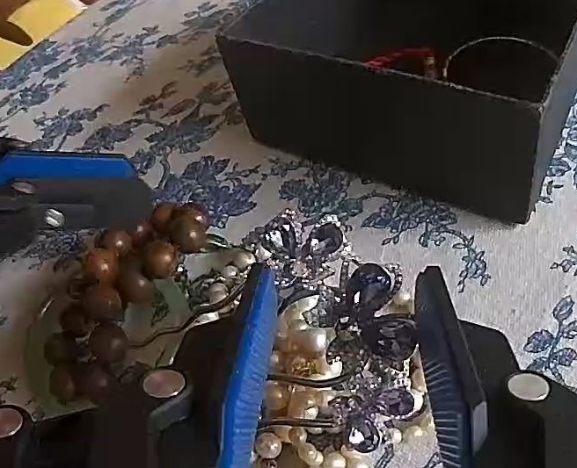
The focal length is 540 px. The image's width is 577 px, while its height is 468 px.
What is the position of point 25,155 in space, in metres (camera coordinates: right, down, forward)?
(-0.100, -0.026, 0.186)

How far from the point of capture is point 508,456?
0.072m

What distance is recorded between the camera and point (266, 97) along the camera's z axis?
0.209 meters

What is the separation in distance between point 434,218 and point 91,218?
121mm

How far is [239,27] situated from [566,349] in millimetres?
169

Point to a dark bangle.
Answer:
[503, 62]

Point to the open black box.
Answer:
(419, 75)

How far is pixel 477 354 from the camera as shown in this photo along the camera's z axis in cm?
8.9

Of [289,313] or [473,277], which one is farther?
[473,277]

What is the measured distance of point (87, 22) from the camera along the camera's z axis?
0.376 metres

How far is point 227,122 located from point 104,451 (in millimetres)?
205

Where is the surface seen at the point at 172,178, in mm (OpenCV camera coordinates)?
(-52, -24, 241)

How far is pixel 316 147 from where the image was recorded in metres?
0.216

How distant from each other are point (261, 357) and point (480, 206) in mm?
117

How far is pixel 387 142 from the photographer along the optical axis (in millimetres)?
187

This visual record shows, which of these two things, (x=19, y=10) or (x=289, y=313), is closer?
(x=289, y=313)

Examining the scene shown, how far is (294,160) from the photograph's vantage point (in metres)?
0.230

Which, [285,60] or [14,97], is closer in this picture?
[285,60]

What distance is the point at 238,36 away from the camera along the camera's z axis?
207mm
